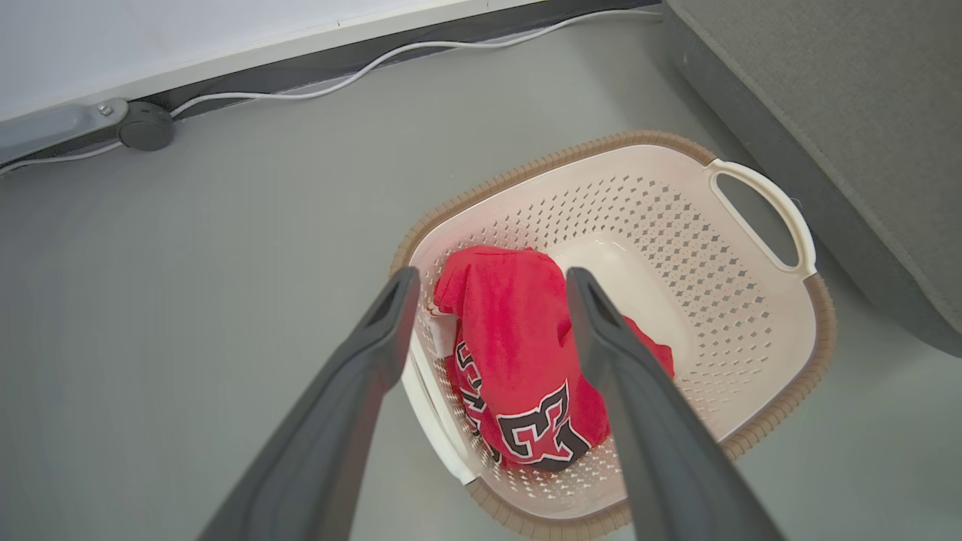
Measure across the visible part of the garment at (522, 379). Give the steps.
Real size ~ 16.2 cm
Opposite edges: (480, 246), (552, 470)
Apparent size = sqrt((552 - 480)**2 + (470 - 246)**2) = 235 px
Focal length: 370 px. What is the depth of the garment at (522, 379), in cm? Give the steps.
Distance = focal length * real size / apparent size = 370 * 16.2 / 235 = 25.5 cm
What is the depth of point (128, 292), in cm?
33.8
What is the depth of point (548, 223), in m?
0.35
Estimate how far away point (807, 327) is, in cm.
24.0
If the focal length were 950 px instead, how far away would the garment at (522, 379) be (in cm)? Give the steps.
Distance = focal length * real size / apparent size = 950 * 16.2 / 235 = 65.5 cm
